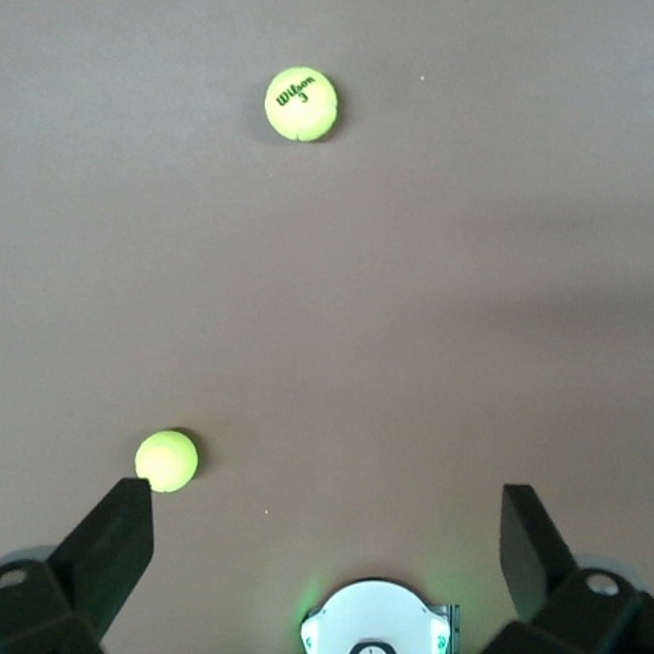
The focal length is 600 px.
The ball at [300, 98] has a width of 66 millimeters.
